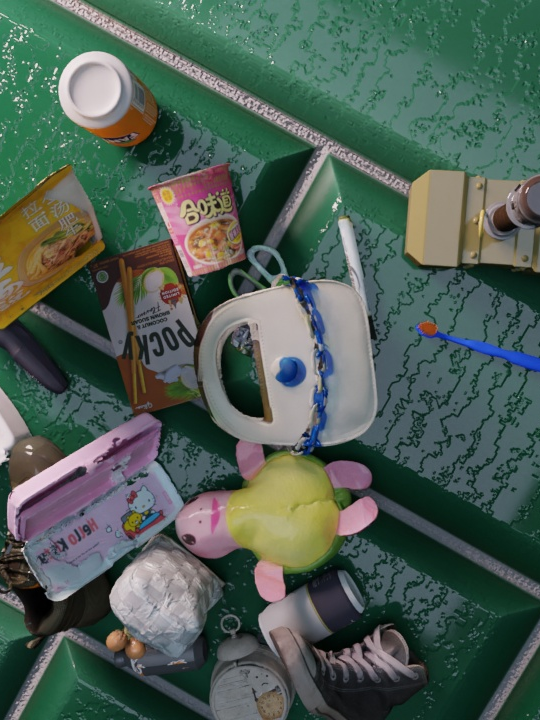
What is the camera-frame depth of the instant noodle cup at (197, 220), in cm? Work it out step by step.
Edge pixels: (188, 173), (216, 271)
Real span across the view ~ 11.6 cm
Span in the image = sqrt((216 - 188)**2 + (271 - 173)**2) = 102 px
Focal length ~ 920 px
Distance = focal length * real span / span in the image = 920 * 11.6 / 102 = 104.6 cm
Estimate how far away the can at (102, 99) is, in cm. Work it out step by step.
Edge pixels: (69, 62), (146, 138)
Real span across the view ~ 11.9 cm
Span in the image = sqrt((146 - 69)**2 + (138 - 62)**2) = 108 px
Distance = focal length * real span / span in the image = 920 * 11.9 / 108 = 101.4 cm
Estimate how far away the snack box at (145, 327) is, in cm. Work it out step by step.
Edge pixels: (130, 251), (175, 405)
Real span across the view ~ 18.9 cm
Span in the image = sqrt((175 - 130)**2 + (405 - 251)**2) = 160 px
Distance = focal length * real span / span in the image = 920 * 18.9 / 160 = 108.7 cm
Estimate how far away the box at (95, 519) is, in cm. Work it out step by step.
Edge pixels: (6, 524), (161, 430)
Real span across the view ~ 20.4 cm
Span in the image = sqrt((161 - 6)**2 + (524 - 430)**2) = 181 px
Distance = focal length * real span / span in the image = 920 * 20.4 / 181 = 103.7 cm
